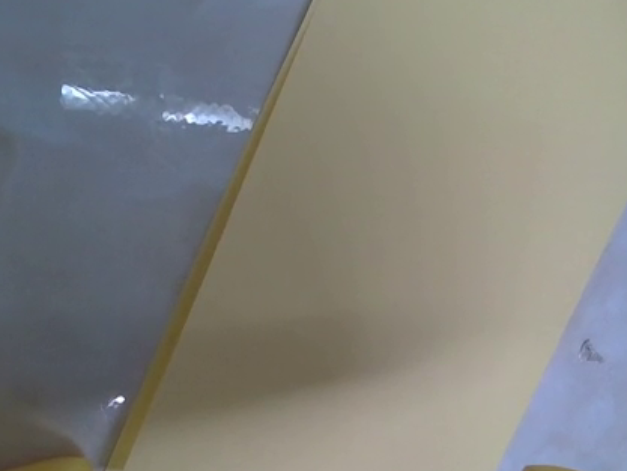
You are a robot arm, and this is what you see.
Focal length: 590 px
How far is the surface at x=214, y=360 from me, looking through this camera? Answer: approximately 0.098 m
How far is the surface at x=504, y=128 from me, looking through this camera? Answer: approximately 0.119 m
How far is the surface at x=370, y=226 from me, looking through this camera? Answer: approximately 0.108 m
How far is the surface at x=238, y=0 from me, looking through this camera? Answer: approximately 0.086 m
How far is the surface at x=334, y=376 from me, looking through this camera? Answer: approximately 0.112 m
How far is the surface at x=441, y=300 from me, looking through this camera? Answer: approximately 0.122 m
